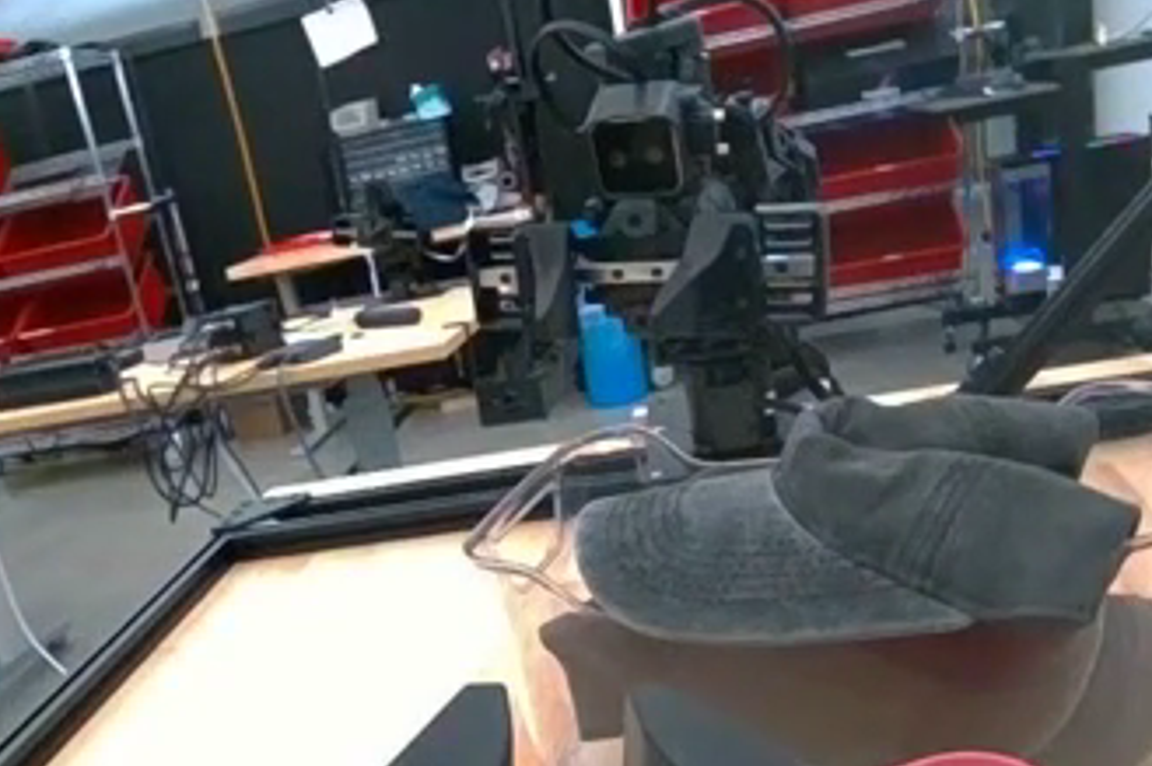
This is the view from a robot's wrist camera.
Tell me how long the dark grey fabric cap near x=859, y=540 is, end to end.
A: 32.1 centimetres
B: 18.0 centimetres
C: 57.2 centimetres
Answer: B
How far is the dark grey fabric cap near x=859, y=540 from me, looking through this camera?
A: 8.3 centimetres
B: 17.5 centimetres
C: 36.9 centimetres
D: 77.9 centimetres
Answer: C
